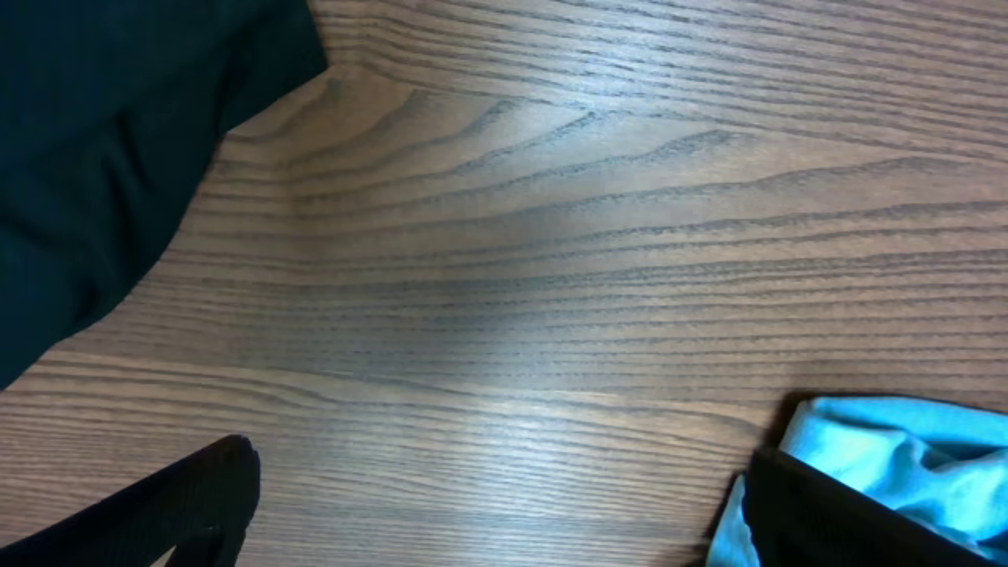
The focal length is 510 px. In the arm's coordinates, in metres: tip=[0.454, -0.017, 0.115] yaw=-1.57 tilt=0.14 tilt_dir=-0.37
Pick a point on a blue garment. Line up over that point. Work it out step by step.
Blue garment: pixel (915, 451)
Where the gripper would land: (489, 271)
Offset right in the image ~ 0.184 m
Offset up in the image ~ -0.075 m
Image right, in the arm's axes = (cos(yaw), sin(yaw)) = (cos(-1.57), sin(-1.57)) = (0.001, -1.000)
Image up, in the arm's axes = (-sin(yaw), cos(yaw)) = (1.000, 0.001)
Move = offset right * image right + offset up * image up = 0.184 * (0.001, -1.000) + (-0.075) * (1.000, 0.001) = (-0.075, -0.184) m
New position = tip + move = (0.454, -0.017) + (-0.075, -0.184) = (0.379, -0.201) m
Distance to move = sqrt((-0.075)**2 + (-0.184)**2) = 0.199 m
Lined up already (within 0.02 m)? 0.199 >= 0.02, so no
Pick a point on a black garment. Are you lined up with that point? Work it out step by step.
Black garment: pixel (134, 76)
Where the gripper would land: (489, 271)
Offset right in the image ~ -0.112 m
Offset up in the image ~ 0.072 m
Image right, in the arm's axes = (cos(yaw), sin(yaw)) = (cos(-1.57), sin(-1.57)) = (0.001, -1.000)
Image up, in the arm's axes = (-sin(yaw), cos(yaw)) = (1.000, 0.001)
Move = offset right * image right + offset up * image up = -0.112 * (0.001, -1.000) + 0.072 * (1.000, 0.001) = (0.072, 0.112) m
New position = tip + move = (0.454, -0.017) + (0.072, 0.112) = (0.526, 0.095) m
Distance to move = sqrt(0.072**2 + 0.112**2) = 0.133 m
Lined up (within 0.02 m)? 0.133 >= 0.02, so no
